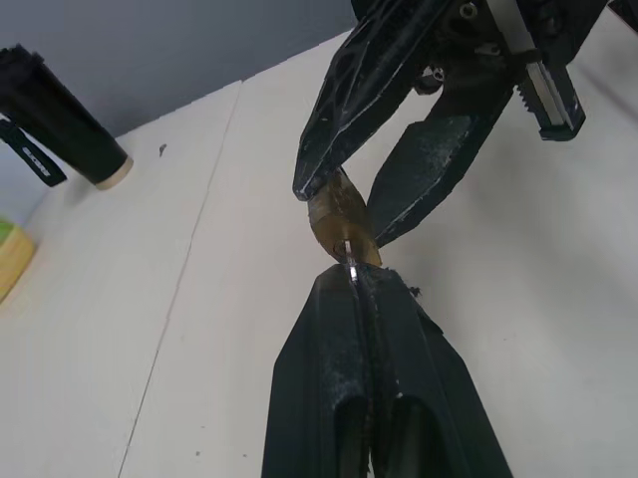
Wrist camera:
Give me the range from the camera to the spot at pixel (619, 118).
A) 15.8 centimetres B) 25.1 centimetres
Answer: B) 25.1 centimetres
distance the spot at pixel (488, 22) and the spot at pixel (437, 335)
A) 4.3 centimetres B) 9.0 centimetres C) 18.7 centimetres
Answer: B) 9.0 centimetres
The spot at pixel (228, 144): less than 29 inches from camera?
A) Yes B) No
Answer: A) Yes
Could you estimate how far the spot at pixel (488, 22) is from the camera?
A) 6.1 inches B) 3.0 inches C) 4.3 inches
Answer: C) 4.3 inches
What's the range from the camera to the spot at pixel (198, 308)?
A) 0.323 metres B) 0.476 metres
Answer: A) 0.323 metres
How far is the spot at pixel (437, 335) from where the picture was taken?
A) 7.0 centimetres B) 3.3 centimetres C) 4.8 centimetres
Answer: A) 7.0 centimetres
